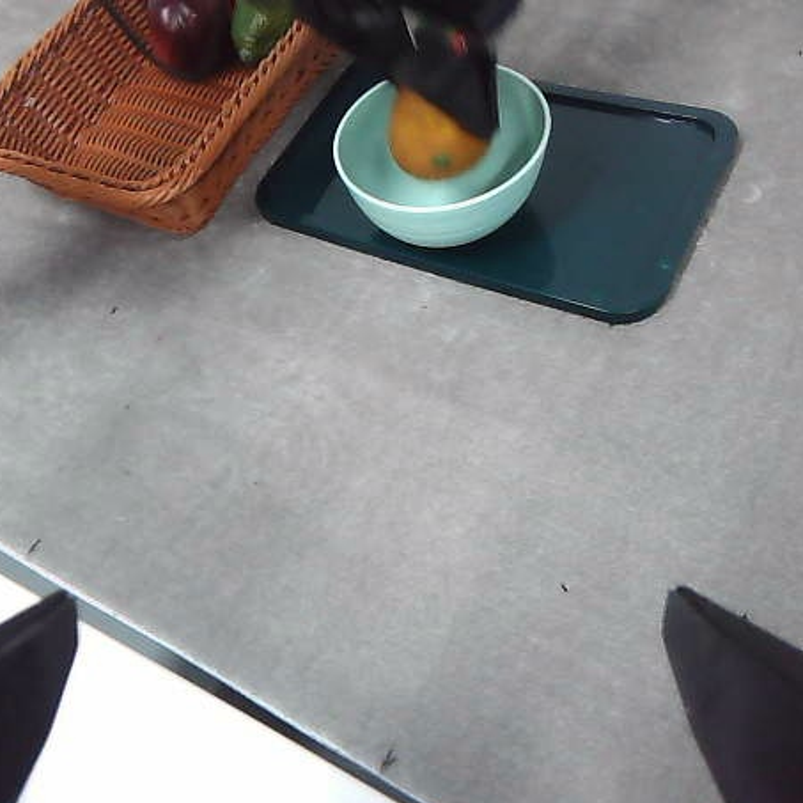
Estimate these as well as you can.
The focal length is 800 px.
how far should the hand go to the side and up or down to be in front of the teal bowl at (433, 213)
Measure in cm. Answer in a sentence.

3.3 cm to the right and 2.3 cm up should do it.

How much approach distance remains between the fingertips and the teal bowl in cm? Tell me briefly.

The teal bowl: 32.6 cm.

